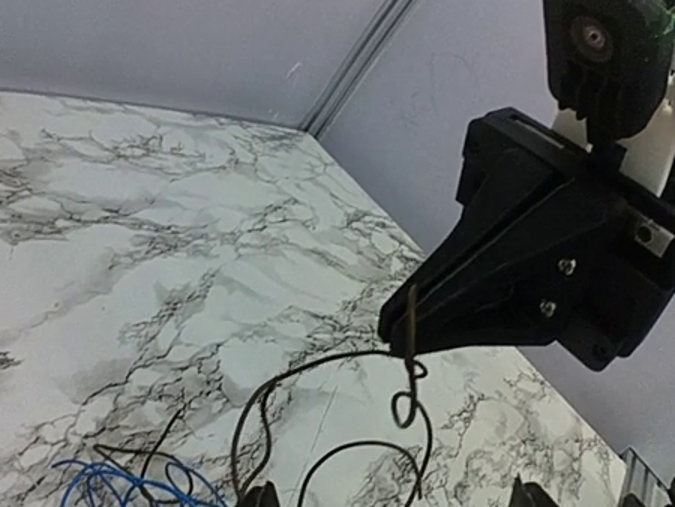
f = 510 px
What's the range from the camera to the spot at pixel (36, 500) (mm)? A rough figure will do. Answer in a sentence. Answer: Judging by eye, the spot at pixel (36, 500) is 206 millimetres from the camera.
Is it the case that the spot at pixel (278, 83) is closer to the camera than the spot at pixel (177, 122)? Answer: no
What's the distance from my viewpoint to the spot at pixel (579, 261) (mm)? A rough figure will do. Answer in a sentence. Answer: The spot at pixel (579, 261) lies at roughly 156 millimetres from the camera.
How far from the camera would you say the spot at pixel (270, 60) is (mm)? A rough figure will do. Answer in a sentence. Answer: Relative to the camera, the spot at pixel (270, 60) sits at a depth of 691 millimetres.
distance camera the spot at pixel (590, 470)
(in mm) A rough figure will do. Answer in a sentence. Answer: The camera sees the spot at pixel (590, 470) at a depth of 497 millimetres.
Kindly provide the distance between the spot at pixel (579, 261) and the spot at pixel (278, 83). (in mm) A rough figure will do. Answer in a sentence. Answer: The Euclidean distance from the spot at pixel (579, 261) to the spot at pixel (278, 83) measures 659 millimetres.
depth of the spot at pixel (111, 323)
(in mm) A rough figure will do. Answer in a sentence. Answer: From the lens, the spot at pixel (111, 323) is about 321 millimetres away.
